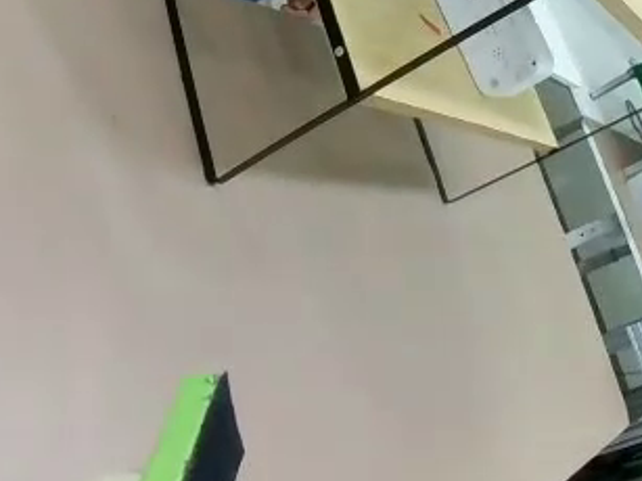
pixel (310, 268) distance from viewpoint - 69 centimetres
Distance (the shelf near (423, 1), pixel (505, 197)) - 49 centimetres
farther target (pixel (505, 197), the shelf near (423, 1)) - pixel (505, 197)
direct distance pixel (216, 84)–pixel (310, 268) - 19 centimetres
